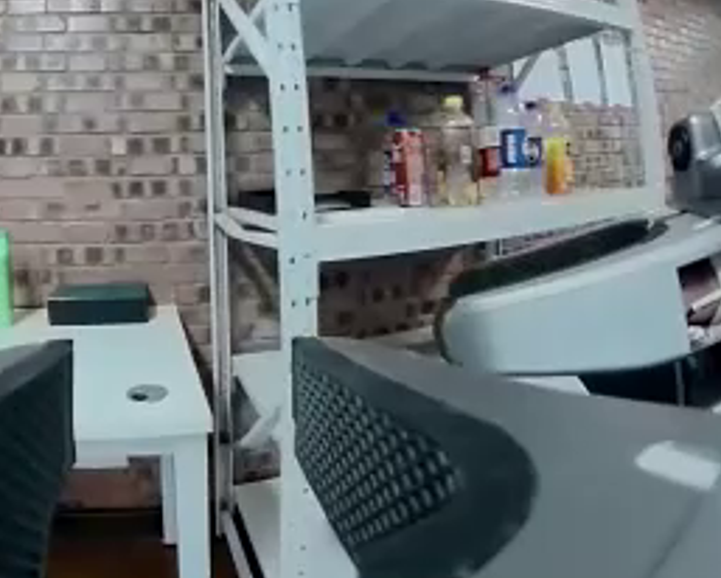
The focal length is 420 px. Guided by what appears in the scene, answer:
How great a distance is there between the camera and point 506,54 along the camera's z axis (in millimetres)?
1158

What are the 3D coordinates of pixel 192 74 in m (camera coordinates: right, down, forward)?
(-0.439, -0.581, 0.995)

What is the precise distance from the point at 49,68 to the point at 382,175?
1056 mm

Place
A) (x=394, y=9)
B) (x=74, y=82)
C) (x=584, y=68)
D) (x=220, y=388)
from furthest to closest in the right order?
(x=584, y=68)
(x=220, y=388)
(x=74, y=82)
(x=394, y=9)

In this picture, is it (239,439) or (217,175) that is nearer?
(217,175)

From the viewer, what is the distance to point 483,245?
5.199 feet

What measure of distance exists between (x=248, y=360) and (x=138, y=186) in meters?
0.566

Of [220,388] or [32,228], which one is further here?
[220,388]

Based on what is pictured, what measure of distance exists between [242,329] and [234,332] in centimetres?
2.5

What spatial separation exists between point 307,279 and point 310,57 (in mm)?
773

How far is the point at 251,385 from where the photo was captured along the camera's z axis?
1042 millimetres

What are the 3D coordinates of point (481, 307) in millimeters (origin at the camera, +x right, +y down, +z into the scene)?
(37, 6, 141)

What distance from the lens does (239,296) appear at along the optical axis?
1.195 metres

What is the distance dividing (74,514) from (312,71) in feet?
5.022

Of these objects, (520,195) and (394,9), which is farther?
(520,195)

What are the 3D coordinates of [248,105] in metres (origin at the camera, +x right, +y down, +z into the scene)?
(-0.295, -0.509, 1.089)

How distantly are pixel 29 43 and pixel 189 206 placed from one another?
657 millimetres

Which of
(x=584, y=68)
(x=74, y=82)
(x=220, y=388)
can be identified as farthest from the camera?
(x=584, y=68)

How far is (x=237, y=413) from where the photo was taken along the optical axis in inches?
48.29

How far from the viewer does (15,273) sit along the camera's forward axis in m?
0.887

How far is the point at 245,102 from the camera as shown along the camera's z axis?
1.083m

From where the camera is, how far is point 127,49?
2.916ft

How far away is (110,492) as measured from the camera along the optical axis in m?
1.156
